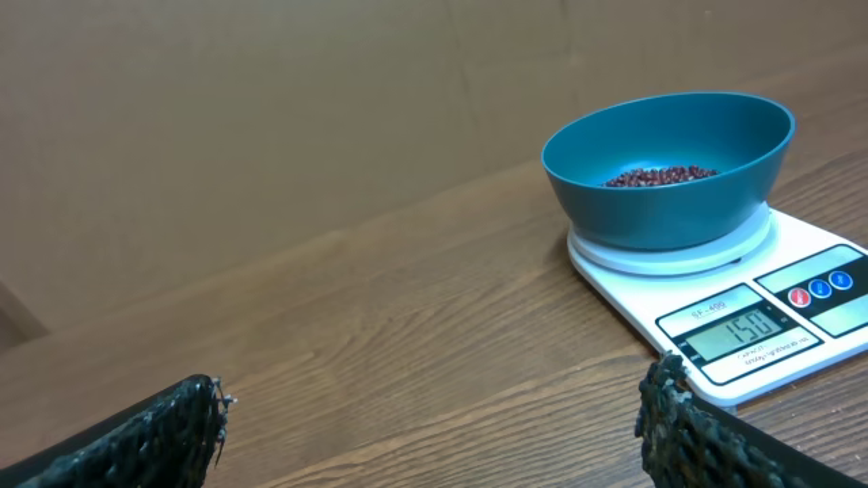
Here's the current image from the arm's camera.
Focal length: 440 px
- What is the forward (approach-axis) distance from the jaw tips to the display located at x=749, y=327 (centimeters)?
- about 14.5 cm
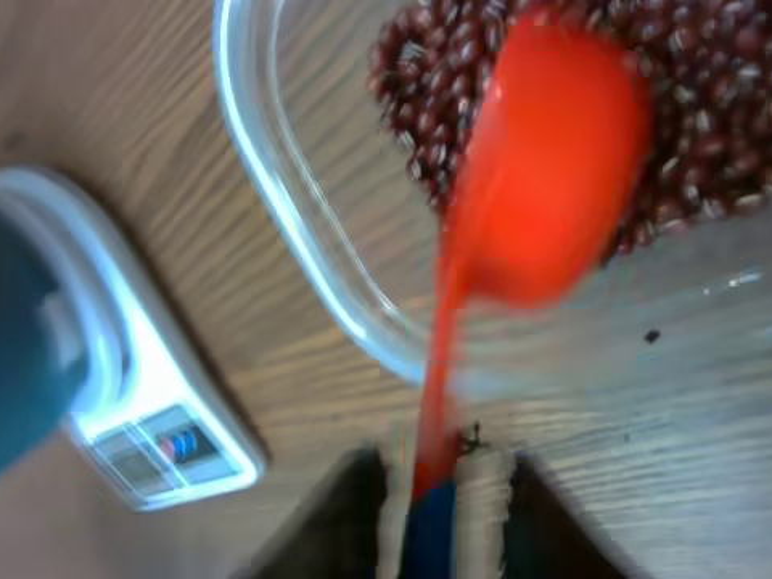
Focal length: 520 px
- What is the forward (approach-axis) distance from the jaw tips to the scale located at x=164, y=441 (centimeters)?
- about 17.1 cm
